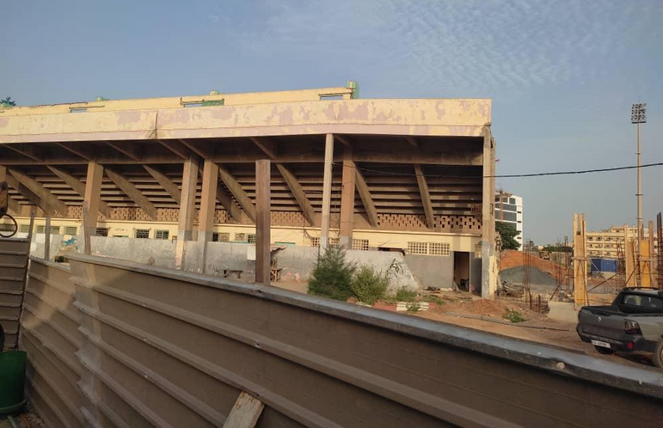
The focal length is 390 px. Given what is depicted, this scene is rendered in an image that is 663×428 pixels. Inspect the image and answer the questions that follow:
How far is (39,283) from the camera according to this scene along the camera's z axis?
532 cm

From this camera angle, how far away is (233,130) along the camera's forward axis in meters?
17.7

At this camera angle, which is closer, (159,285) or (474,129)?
(159,285)

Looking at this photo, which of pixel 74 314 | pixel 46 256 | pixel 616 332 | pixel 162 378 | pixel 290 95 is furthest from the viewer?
pixel 290 95

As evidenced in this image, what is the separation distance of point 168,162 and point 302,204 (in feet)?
24.3

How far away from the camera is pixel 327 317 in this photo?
1.80 metres

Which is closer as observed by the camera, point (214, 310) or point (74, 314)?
point (214, 310)

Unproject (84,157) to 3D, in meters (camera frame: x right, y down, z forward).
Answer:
(-13.86, -3.16, 21.88)

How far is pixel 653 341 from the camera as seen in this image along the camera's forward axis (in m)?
7.21

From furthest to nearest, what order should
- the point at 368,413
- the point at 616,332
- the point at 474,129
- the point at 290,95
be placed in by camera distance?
the point at 290,95, the point at 474,129, the point at 616,332, the point at 368,413

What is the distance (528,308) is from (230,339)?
49.5 ft

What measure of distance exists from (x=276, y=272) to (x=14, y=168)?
20455mm

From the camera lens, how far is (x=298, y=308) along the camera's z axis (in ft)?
6.31

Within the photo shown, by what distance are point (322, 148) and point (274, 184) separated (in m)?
4.25

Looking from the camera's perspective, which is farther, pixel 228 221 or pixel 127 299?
pixel 228 221

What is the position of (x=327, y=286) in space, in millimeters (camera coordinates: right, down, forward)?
(-152, 2562, 13734)

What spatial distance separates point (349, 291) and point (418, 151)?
24.1 feet

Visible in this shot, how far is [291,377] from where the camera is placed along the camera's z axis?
1.92 meters

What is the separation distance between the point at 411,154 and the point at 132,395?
628 inches

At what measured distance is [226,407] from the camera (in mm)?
2240

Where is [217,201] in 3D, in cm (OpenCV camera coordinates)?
(-691, -75, 2353)

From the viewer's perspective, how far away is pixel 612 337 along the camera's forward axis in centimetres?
758

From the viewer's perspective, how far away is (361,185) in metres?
19.3
